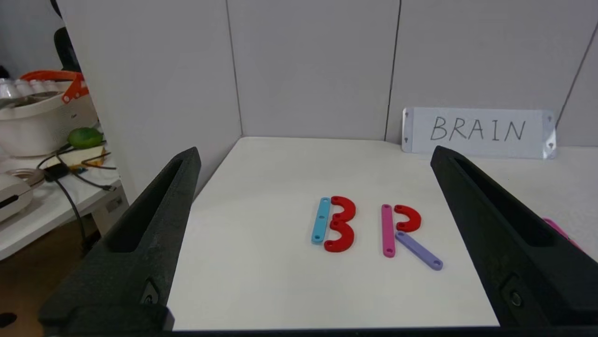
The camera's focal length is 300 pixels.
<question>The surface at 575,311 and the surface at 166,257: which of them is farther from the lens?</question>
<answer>The surface at 166,257.</answer>
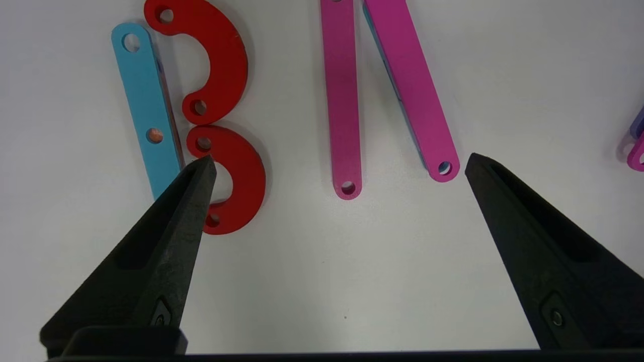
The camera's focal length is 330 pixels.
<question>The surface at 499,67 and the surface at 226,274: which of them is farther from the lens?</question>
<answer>The surface at 226,274.</answer>
